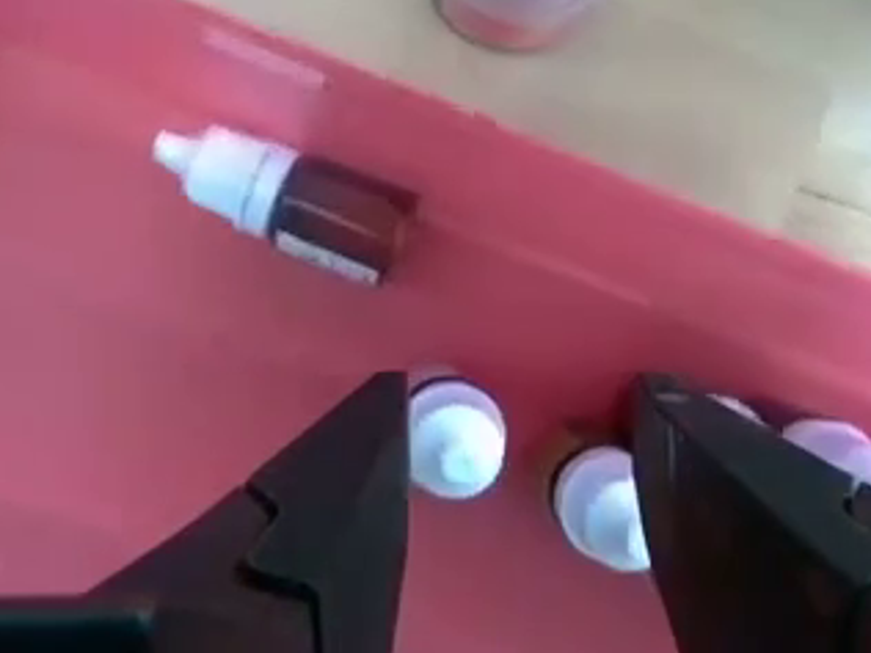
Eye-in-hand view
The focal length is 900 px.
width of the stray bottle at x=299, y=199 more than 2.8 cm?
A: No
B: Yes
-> A
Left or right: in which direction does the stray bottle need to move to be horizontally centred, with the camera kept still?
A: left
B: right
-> B
